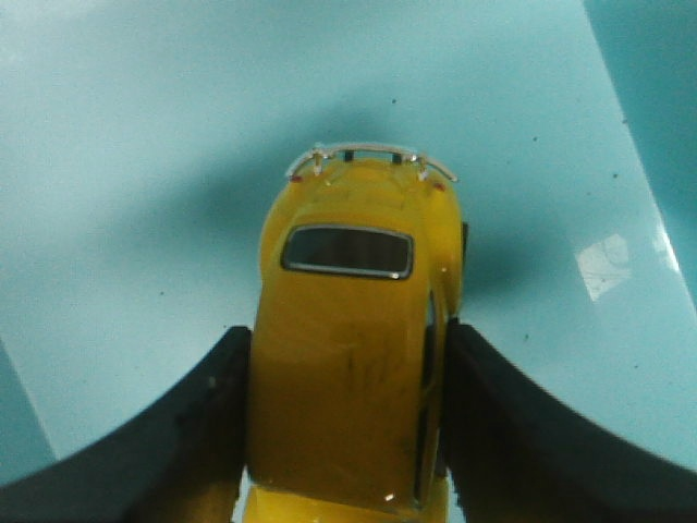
the yellow car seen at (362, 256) vertical misalignment, end effector frame: 3.1 cm up.
lateral move to align with the yellow car: 0.3 cm right.
